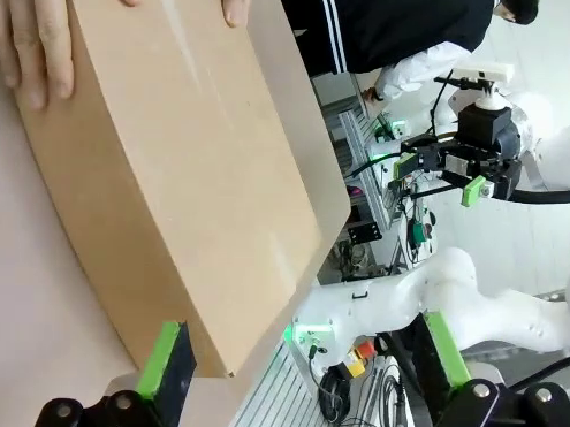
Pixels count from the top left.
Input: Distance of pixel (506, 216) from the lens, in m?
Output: Maybe 3.125 metres.
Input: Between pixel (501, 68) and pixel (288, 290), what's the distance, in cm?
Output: About 36.9 centimetres.
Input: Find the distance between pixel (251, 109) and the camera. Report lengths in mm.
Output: That's 410 millimetres.
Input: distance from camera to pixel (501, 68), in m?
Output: Looks like 0.449 metres.
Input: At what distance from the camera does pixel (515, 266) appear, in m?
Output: Looks like 3.251 metres.
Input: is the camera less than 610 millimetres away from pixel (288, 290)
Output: yep
